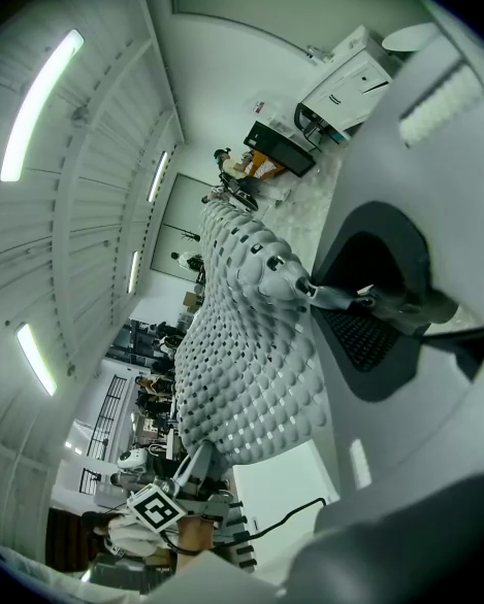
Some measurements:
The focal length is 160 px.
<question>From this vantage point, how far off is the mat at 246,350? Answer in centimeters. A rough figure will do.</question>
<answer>22 cm</answer>
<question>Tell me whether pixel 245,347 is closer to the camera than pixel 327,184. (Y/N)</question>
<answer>Y</answer>
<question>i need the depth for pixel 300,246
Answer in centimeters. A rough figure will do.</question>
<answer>173 cm</answer>
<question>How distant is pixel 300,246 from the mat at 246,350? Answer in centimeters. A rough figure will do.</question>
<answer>181 cm</answer>
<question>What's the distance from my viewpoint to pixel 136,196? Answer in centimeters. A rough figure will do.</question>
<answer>234 cm</answer>
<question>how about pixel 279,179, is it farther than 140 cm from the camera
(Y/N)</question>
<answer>Y</answer>
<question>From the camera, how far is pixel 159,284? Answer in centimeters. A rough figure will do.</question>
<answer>463 cm</answer>
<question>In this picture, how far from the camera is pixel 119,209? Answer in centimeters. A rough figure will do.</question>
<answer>223 cm</answer>
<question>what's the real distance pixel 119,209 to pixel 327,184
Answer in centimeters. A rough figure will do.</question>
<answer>355 cm</answer>
